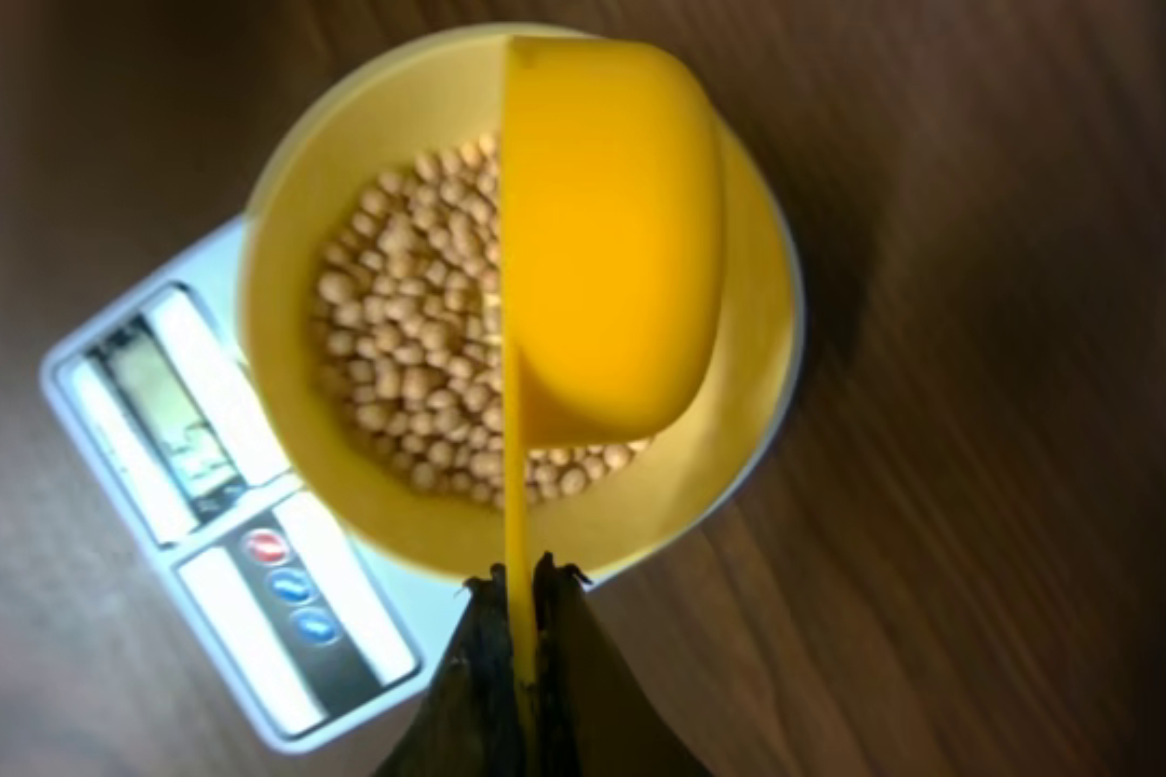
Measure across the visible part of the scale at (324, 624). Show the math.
Physical span ≈ 15.2 cm
Edge pixels: (132, 288), (384, 708)
Span in pixels = √((384 - 132)² + (708 - 288)²) = 490 px
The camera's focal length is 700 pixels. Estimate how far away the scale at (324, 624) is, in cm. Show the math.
Distance = focal length × physical span / span in pixels = 700 × 15.2 / 490 = 21.7 cm
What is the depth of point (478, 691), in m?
0.067
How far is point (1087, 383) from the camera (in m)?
0.226
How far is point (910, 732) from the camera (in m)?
0.231
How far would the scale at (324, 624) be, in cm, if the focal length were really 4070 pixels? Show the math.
Distance = focal length × physical span / span in pixels = 4070 × 15.2 / 490 = 126.3 cm
